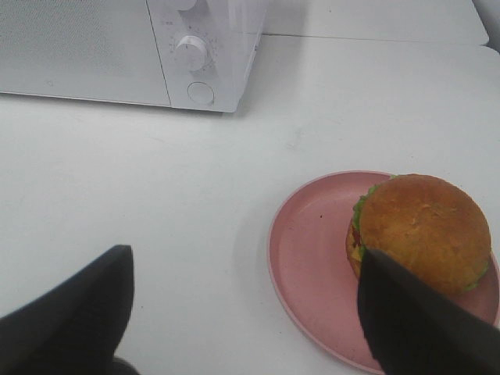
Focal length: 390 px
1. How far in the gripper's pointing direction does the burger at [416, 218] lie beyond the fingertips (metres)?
0.17
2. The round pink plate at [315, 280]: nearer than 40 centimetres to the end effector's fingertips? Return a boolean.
True
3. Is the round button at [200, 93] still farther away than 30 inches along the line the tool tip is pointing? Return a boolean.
False
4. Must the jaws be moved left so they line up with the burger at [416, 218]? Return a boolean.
False
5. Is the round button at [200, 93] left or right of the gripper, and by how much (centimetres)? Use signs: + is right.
-6
